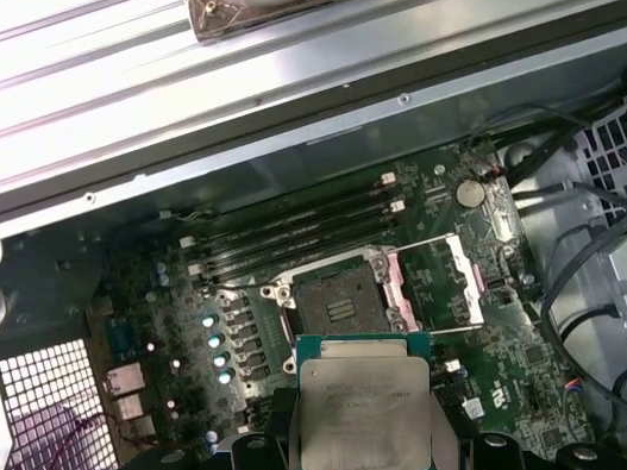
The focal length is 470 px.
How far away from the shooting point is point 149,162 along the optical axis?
0.658 feet

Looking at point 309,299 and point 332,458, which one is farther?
point 309,299

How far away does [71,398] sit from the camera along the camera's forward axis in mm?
283

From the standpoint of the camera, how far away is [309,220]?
34.2 centimetres

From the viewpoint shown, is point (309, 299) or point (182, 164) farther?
point (309, 299)

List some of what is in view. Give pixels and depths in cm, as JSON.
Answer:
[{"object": "cover", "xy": [447, 281], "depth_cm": 33.4}]

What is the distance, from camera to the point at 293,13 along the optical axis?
0.376 m

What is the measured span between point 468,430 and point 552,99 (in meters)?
0.262

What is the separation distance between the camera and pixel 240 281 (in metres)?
0.344

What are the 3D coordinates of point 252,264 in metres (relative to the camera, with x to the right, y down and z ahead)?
(-0.043, 0.021, 0.343)

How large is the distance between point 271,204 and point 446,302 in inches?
5.67

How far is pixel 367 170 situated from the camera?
0.339 m

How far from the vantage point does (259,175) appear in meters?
0.283

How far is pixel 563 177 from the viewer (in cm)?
34.9

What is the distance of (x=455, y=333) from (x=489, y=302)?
3.3cm

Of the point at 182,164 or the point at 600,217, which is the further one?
the point at 600,217

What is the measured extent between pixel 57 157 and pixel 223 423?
0.794ft

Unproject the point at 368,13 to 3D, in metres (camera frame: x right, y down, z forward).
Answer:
(0.044, -0.178, 0.373)
